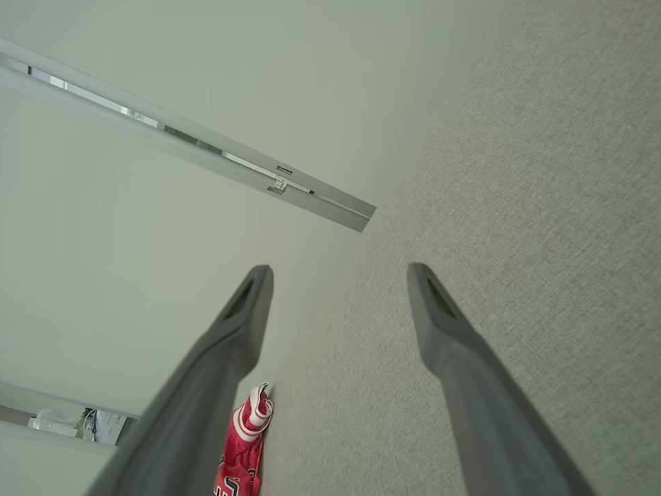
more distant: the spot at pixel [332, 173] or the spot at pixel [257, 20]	The spot at pixel [332, 173]
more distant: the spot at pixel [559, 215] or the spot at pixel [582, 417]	The spot at pixel [559, 215]
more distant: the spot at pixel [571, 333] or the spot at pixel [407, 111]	The spot at pixel [407, 111]
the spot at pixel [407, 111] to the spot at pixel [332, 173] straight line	20 cm
